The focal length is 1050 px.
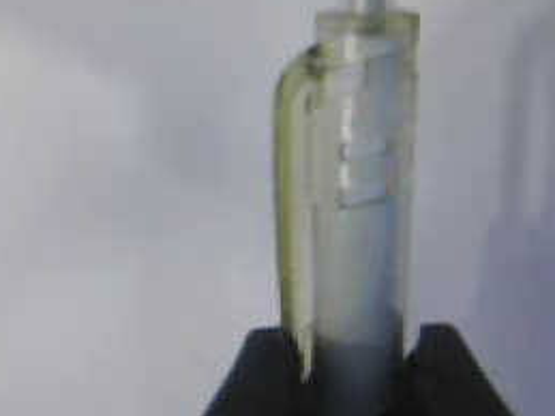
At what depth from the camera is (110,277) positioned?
0.543ft

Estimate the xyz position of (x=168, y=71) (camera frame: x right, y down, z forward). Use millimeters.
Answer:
(-16, -20, 156)

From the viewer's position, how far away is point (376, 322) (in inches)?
4.15

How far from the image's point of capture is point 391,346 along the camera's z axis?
0.107 m

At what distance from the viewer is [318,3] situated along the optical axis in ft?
0.495

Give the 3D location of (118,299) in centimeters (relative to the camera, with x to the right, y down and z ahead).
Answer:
(-2.4, 1.4, 16.6)

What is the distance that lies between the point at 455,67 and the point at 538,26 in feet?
0.044

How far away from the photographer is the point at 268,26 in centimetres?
15.3

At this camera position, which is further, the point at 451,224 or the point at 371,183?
the point at 451,224

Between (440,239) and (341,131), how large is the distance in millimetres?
61

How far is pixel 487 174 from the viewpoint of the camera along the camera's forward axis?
155 millimetres

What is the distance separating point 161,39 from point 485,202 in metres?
0.054

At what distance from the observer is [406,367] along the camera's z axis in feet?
0.354

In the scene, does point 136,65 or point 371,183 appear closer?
point 371,183

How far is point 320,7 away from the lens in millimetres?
151

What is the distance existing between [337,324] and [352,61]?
2.6 centimetres

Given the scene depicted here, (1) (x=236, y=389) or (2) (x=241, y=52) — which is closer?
(1) (x=236, y=389)

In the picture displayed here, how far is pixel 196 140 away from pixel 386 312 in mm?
61

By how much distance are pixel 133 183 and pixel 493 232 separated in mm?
55

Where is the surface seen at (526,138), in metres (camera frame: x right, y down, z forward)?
(0.037, -0.010, 0.153)

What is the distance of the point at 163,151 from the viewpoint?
0.159 m
